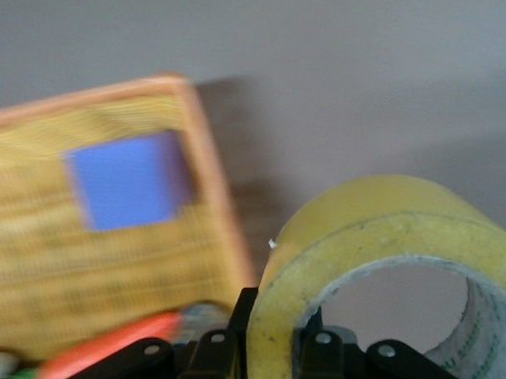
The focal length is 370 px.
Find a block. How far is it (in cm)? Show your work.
Position in the image: (127, 180)
Edges: (120, 140), (139, 224)
Size in the image = √((139 − 120)² + (224 − 140)²) = 86 px
Physical size ≈ 6.0 cm
Distance from the camera = focal length × physical size ÷ size in the image = 370 × 6.0 ÷ 86 = 25.8 cm
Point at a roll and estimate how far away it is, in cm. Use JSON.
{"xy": [405, 238], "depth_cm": 11.2}
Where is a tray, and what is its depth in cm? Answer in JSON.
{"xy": [49, 268], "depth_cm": 34.5}
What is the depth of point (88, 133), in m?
0.292
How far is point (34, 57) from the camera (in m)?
0.310
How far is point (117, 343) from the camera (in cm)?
32.9
